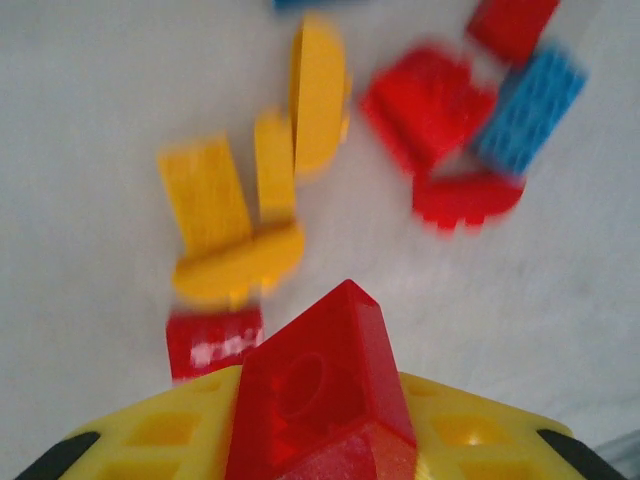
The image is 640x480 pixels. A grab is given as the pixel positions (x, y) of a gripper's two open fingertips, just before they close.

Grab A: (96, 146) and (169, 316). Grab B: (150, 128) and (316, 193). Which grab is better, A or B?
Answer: B

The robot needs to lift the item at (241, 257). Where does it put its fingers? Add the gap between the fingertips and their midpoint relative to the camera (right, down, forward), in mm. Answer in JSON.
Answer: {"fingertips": [[150, 147], [314, 230]], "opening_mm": 88, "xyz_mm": [-37, -24, 191]}

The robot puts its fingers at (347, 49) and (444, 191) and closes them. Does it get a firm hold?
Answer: No

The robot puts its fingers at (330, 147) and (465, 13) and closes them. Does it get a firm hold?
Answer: No

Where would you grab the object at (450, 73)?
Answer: [[354, 157], [484, 66]]

